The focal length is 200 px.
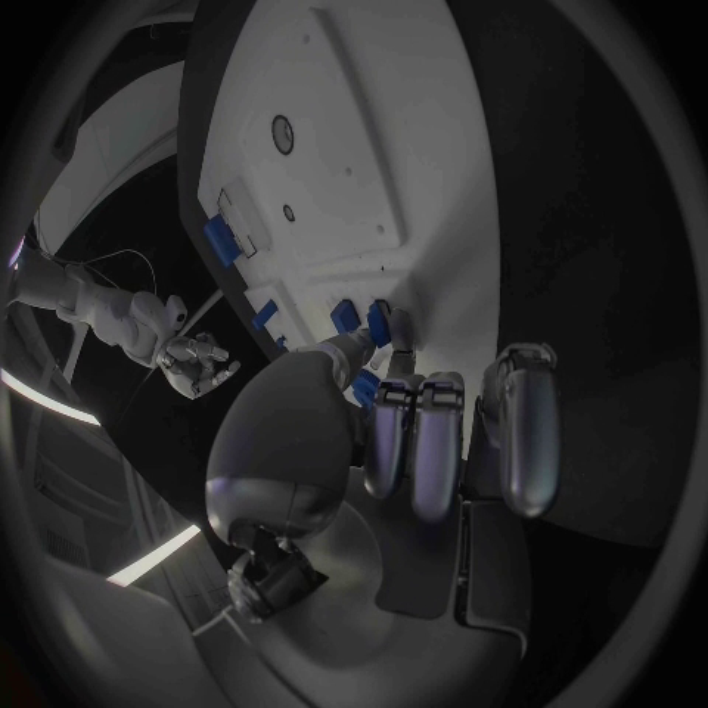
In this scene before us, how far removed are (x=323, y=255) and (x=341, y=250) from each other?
0.072 feet

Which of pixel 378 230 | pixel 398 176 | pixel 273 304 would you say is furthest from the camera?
pixel 273 304

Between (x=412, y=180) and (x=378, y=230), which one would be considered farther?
(x=378, y=230)

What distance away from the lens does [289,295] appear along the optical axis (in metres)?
0.26

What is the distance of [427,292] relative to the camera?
12.3 cm

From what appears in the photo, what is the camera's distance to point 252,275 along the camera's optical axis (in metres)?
0.30

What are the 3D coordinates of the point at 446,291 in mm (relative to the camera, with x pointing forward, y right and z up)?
(112, 54, 31)

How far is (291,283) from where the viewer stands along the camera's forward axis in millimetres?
234

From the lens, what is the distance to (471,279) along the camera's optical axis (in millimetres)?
97

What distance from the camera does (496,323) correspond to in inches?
3.98

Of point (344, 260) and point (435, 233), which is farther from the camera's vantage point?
point (344, 260)

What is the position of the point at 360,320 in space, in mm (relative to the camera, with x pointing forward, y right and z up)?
(174, 3, 24)

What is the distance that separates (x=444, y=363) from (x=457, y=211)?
0.10 m

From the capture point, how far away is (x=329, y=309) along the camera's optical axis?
0.644 ft

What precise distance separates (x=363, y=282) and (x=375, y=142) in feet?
0.25

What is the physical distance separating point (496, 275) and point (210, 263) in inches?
27.28

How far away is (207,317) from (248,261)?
143.5 centimetres

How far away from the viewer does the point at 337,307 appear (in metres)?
0.17

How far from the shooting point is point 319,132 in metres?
0.08

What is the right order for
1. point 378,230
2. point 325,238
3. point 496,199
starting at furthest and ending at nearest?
point 325,238
point 378,230
point 496,199

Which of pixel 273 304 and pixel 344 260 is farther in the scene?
pixel 273 304

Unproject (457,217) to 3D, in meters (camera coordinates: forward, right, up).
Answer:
(0.082, 0.049, 0.054)

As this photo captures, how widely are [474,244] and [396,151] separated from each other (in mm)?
53
